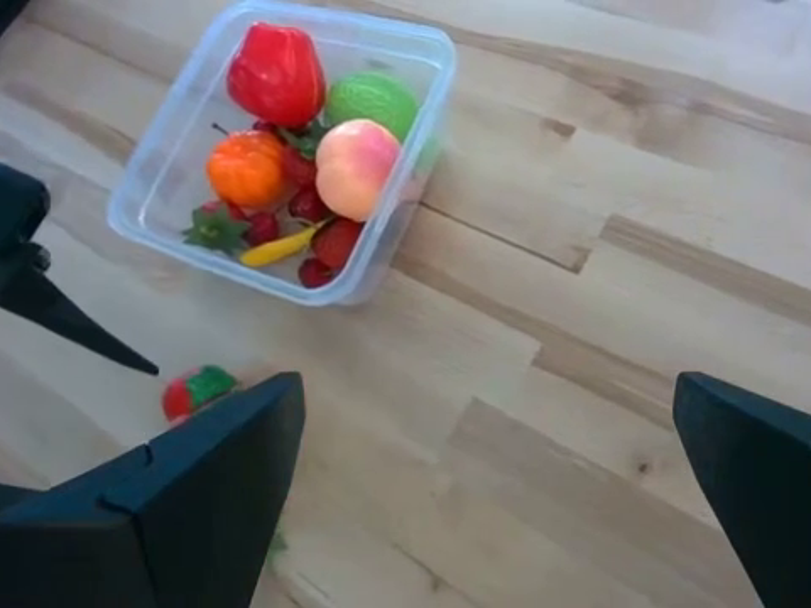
**Suppose the image is cut in two down the middle and only the right piece is saved. Is the tupperware in the saved piece?**
No.

**From this camera angle, which side of the tupperware should you avoid searching to find the peach ball at pixel column 357, row 166: left or right?**
Left.

**If a laser pointer's dot moved from the green ball at pixel column 375, row 102 to the orange ball at pixel column 247, row 169 on a screen displaying this picture, would it travel right or left?**
Left.

**If image x increased to the left instead, would the x of the orange ball at pixel column 247, row 169 minus the x of the green ball at pixel column 375, row 102 be positive or negative?**
Positive.

